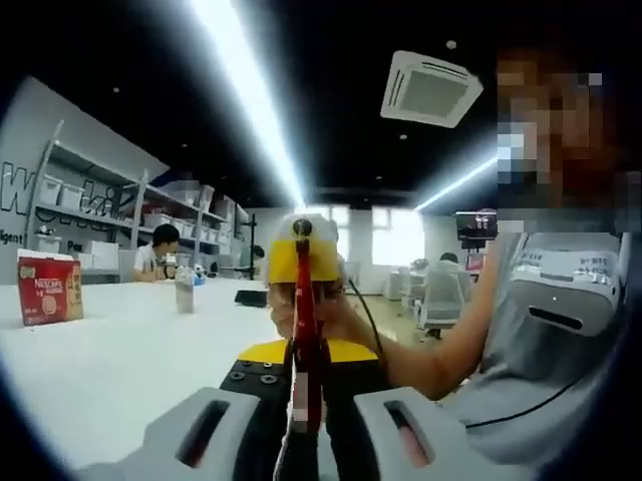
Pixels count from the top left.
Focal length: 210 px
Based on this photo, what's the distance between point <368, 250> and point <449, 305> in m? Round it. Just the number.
3.7
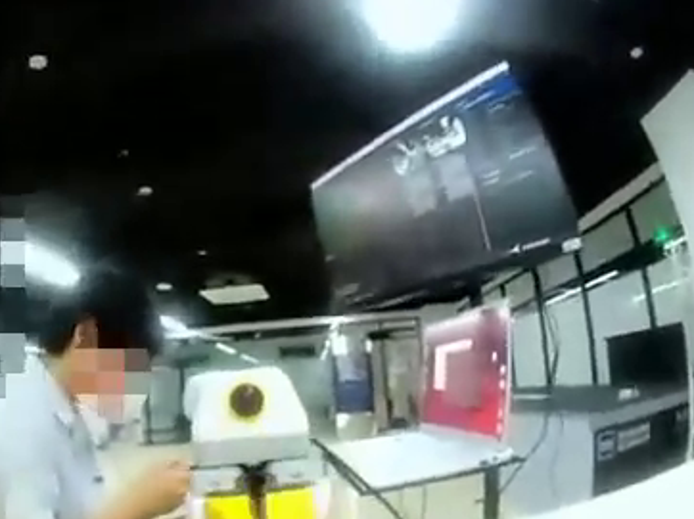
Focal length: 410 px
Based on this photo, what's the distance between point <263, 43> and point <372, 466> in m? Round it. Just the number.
2.1
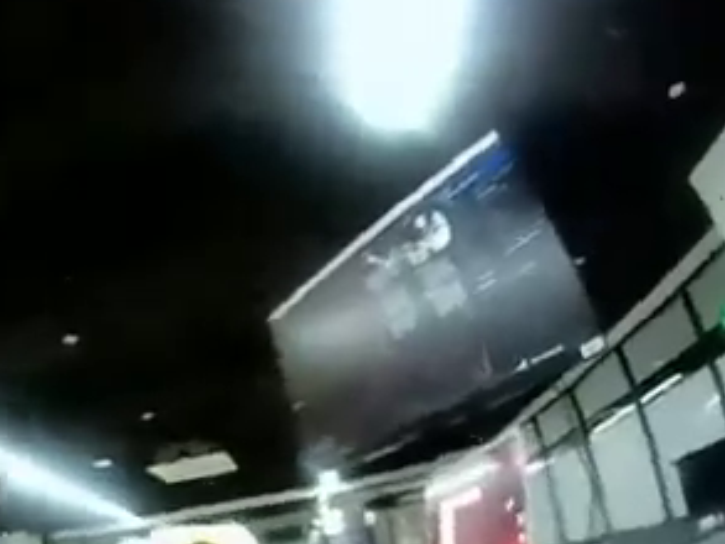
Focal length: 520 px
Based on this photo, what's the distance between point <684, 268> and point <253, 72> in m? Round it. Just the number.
3.3
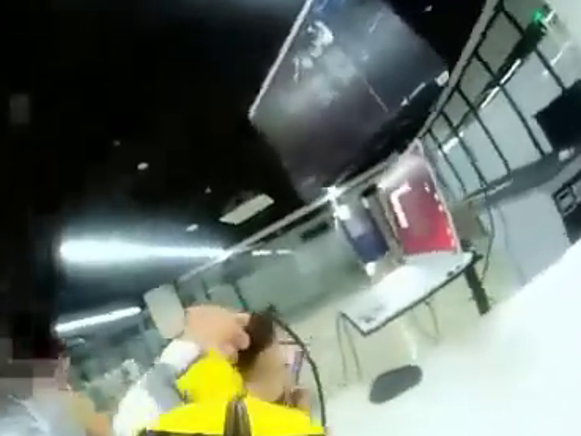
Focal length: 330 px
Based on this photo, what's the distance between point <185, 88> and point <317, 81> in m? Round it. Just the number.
2.0
